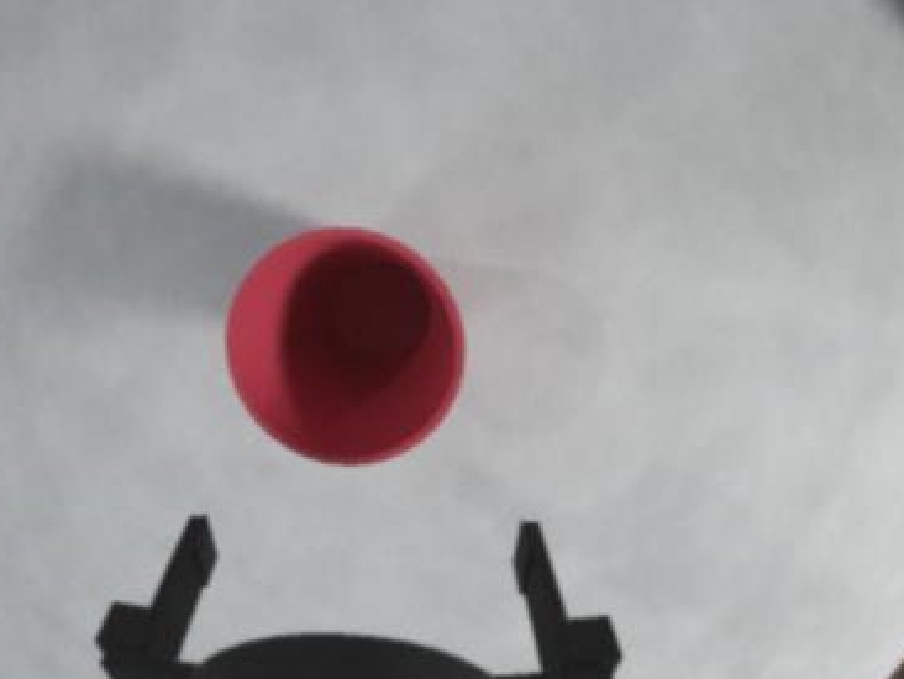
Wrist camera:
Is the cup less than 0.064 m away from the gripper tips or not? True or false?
False
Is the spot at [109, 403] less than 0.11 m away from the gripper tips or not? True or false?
False
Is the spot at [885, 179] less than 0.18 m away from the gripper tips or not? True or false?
False
